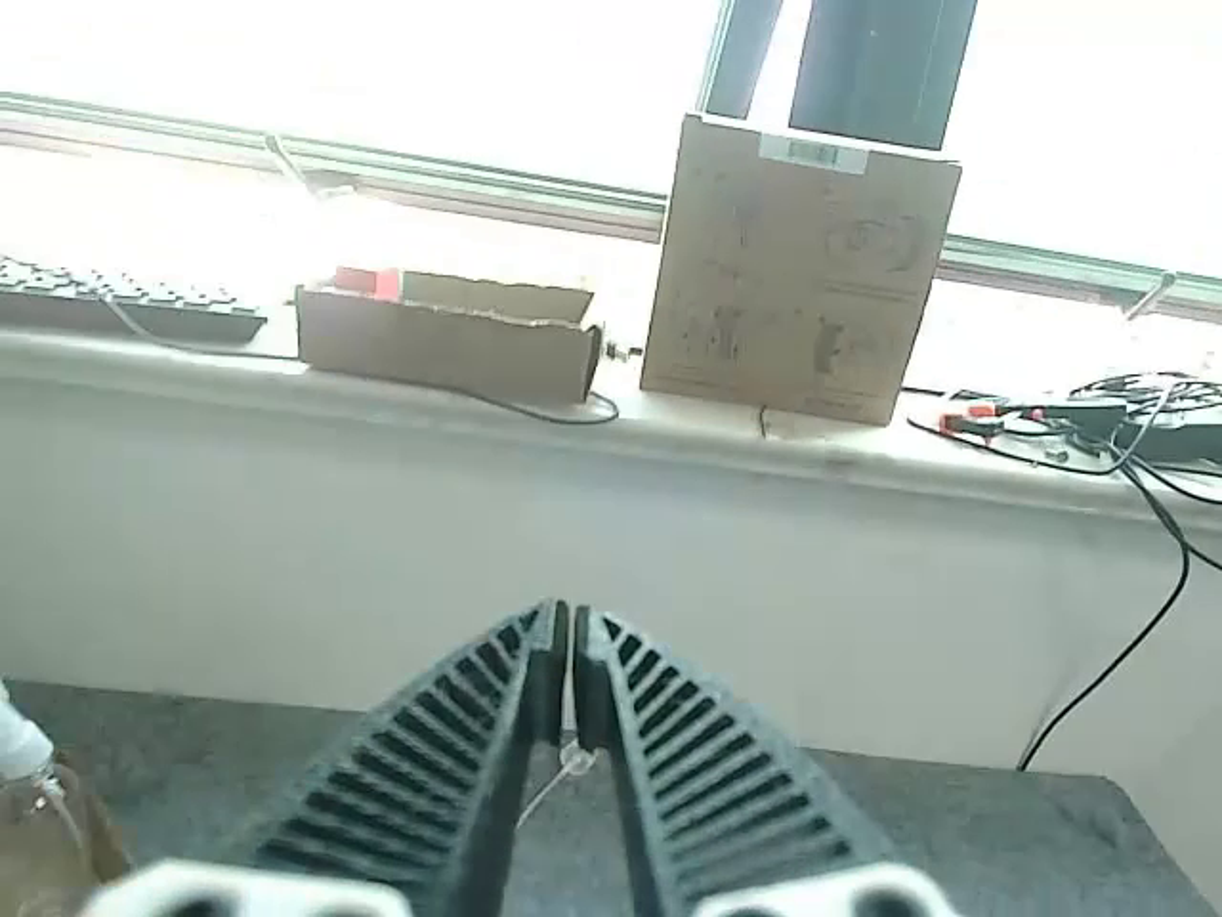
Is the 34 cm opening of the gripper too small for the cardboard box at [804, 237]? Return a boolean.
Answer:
false
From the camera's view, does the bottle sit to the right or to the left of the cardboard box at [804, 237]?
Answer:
left
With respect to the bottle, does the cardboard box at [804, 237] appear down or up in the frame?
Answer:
up
